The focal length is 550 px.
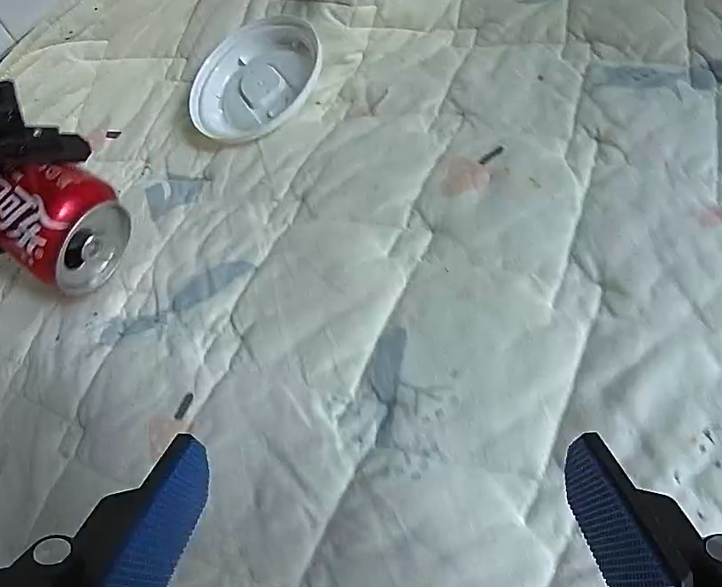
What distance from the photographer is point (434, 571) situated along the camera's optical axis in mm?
159

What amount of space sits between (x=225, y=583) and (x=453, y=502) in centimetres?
9.0

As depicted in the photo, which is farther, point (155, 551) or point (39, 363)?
point (39, 363)

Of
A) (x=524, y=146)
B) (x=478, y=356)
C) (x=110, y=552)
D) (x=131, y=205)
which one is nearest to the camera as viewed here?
(x=110, y=552)

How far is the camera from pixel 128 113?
367mm

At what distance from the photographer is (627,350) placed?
0.176 metres

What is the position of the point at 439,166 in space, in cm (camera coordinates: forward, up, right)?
(25.7, 6.1, 3.8)

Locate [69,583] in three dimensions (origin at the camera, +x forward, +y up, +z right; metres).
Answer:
(0.065, -0.043, -0.044)

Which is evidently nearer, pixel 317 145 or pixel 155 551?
pixel 155 551

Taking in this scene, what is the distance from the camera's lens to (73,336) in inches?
11.06

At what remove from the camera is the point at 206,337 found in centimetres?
24.6

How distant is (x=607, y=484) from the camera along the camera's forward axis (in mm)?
89

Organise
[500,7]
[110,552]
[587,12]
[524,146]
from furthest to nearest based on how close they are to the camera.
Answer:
[500,7] > [587,12] > [524,146] > [110,552]

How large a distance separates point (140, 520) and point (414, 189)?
0.203 m

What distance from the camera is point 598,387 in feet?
0.567

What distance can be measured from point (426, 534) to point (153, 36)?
0.374 meters

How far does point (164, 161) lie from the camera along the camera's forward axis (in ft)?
1.125

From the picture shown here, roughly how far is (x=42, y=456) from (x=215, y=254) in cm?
14.3

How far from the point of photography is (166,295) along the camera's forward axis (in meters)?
0.271

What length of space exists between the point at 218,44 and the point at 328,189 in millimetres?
164

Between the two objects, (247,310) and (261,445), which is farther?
(247,310)

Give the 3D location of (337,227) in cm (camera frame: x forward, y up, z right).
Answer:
(25.7, 3.1, -1.1)

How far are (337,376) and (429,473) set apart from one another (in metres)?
0.055
